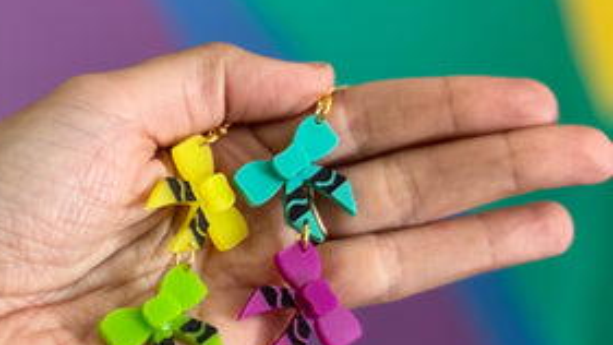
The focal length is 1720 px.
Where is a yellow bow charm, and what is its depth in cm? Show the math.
Location: (199, 199)
Edge pixels: (182, 143), (217, 247)
Span in pixels = sqrt((217 - 182)^2 + (247 - 143)^2) = 110 px
True span: about 2.6 cm
Distance from the camera = focal length * true span / span in pixels = 1720 * 2.6 / 110 = 40.7 cm
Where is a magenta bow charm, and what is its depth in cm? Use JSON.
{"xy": [304, 304], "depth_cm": 40.7}
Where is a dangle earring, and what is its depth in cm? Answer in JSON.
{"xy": [297, 302], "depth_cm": 40.8}
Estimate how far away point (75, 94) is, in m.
0.399
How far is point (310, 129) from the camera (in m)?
0.406
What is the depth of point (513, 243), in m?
0.415
